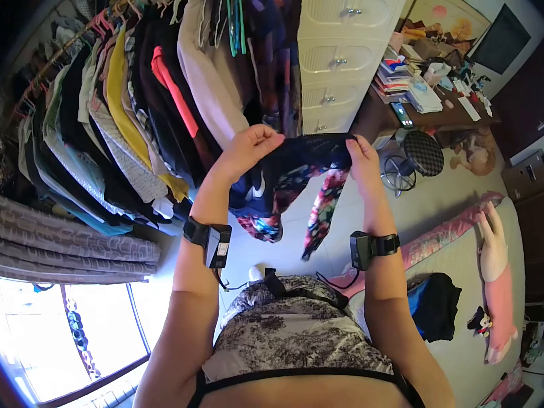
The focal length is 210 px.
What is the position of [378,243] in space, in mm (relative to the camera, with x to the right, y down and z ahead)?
(189, 71, 336)

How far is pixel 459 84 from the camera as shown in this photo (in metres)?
0.848

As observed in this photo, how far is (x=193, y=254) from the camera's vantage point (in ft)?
1.023

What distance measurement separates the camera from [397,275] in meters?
0.317

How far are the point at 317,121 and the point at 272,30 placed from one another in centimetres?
77.1

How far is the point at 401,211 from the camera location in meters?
1.364

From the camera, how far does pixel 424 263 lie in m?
0.770

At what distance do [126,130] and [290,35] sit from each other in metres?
0.499

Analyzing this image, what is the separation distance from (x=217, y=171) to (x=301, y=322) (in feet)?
0.863

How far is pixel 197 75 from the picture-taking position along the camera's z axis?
0.370 m

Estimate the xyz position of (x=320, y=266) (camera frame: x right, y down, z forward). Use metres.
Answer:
(0.356, 0.466, 1.487)

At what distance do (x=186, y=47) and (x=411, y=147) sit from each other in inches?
49.25

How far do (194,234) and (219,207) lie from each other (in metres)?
0.060

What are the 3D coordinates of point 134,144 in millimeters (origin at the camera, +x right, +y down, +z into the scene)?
(-383, -164, 471)

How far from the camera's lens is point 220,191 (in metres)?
0.329

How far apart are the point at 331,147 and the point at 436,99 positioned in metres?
1.009

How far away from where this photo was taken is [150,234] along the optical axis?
1.324 m

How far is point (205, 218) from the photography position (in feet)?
1.063

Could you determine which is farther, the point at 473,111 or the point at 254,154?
the point at 473,111
